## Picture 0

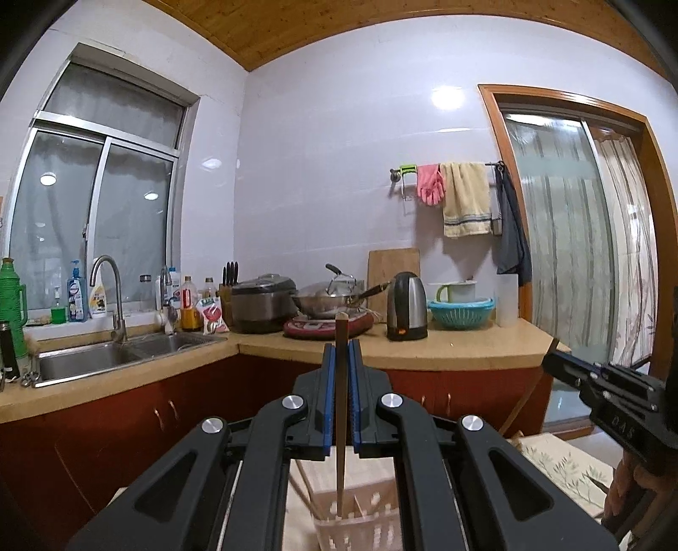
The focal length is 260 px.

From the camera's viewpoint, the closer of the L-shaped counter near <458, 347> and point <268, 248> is the L-shaped counter near <458, 347>.
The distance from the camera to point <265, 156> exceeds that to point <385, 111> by 0.32 metres.
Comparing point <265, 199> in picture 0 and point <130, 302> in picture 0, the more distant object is point <265, 199> in picture 0.
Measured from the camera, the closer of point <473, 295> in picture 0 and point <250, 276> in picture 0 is point <473, 295> in picture 0.
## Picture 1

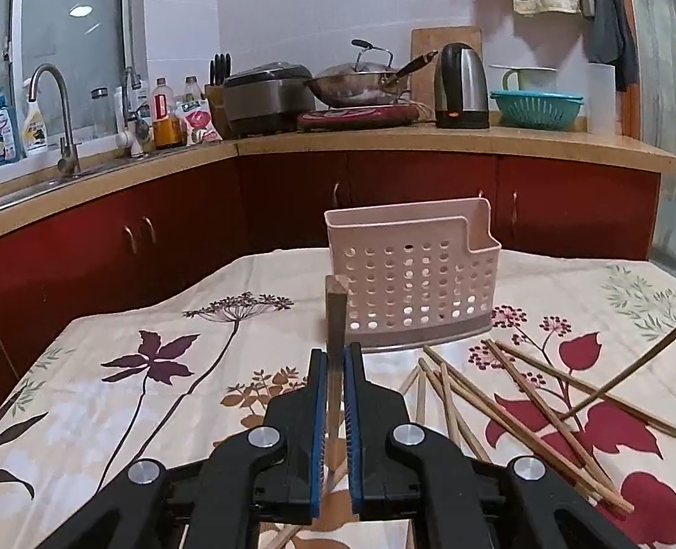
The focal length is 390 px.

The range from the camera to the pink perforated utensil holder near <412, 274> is 0.39 metres.
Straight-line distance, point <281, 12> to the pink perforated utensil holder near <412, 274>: 1.53 metres.
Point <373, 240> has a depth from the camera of 0.37 metres.
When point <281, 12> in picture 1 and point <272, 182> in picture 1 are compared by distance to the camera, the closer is point <272, 182> in picture 1.
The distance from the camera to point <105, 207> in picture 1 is 0.72 metres.
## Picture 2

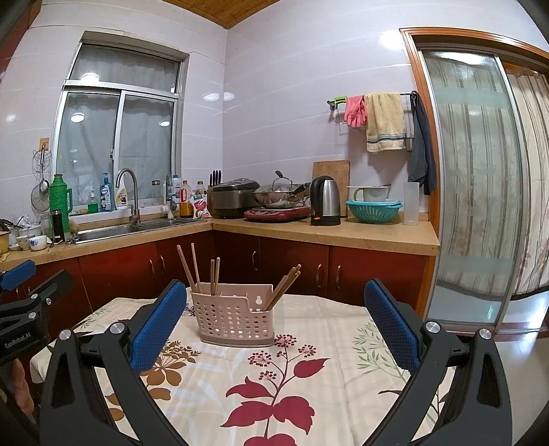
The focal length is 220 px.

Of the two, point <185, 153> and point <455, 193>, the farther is point <185, 153>.
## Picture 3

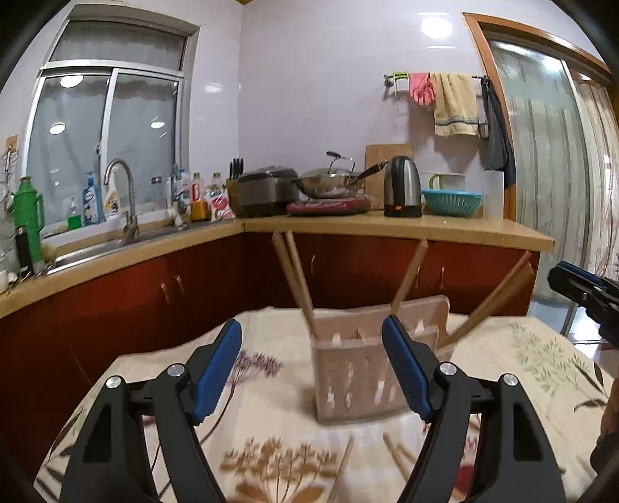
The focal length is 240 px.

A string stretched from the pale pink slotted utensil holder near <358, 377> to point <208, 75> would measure 1.89 metres.
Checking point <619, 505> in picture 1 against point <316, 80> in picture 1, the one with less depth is point <619, 505> in picture 1.
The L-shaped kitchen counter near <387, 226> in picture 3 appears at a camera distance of 0.67 metres.
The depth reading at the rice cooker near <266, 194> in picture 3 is 1.04 metres.
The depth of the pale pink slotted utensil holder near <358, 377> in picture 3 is 0.23 metres.
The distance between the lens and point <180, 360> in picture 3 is 0.41 metres.
